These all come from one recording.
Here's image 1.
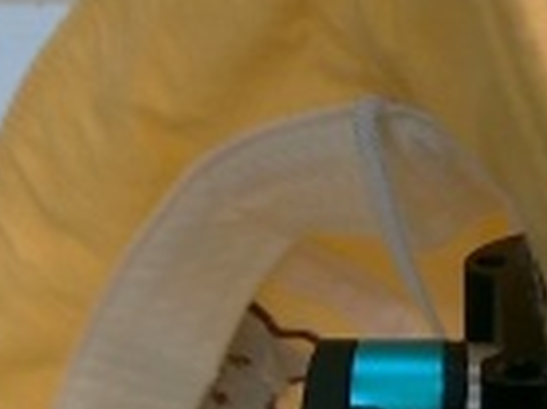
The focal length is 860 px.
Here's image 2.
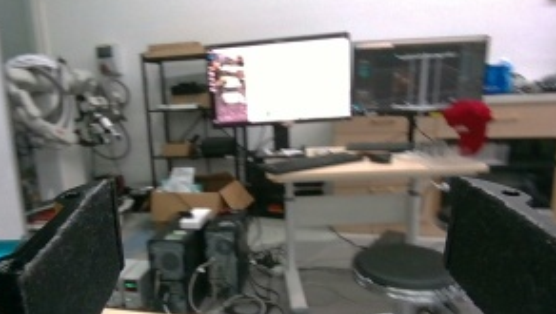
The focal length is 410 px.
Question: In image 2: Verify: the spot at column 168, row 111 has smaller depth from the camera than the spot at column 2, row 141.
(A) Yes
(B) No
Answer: B

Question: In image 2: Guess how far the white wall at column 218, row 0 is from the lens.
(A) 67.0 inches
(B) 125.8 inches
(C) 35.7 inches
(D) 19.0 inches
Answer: B

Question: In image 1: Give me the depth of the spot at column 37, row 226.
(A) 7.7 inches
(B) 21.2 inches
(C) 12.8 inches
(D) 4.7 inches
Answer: A

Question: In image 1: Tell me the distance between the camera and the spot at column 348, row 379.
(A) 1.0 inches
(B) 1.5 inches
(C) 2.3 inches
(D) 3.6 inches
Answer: D

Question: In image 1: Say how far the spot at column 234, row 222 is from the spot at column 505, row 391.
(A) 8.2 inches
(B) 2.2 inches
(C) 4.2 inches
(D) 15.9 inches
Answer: C

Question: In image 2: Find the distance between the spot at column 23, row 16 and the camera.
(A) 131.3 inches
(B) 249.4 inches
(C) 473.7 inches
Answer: A

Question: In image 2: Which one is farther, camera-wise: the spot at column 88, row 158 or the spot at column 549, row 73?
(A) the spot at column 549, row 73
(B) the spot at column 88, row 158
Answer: B

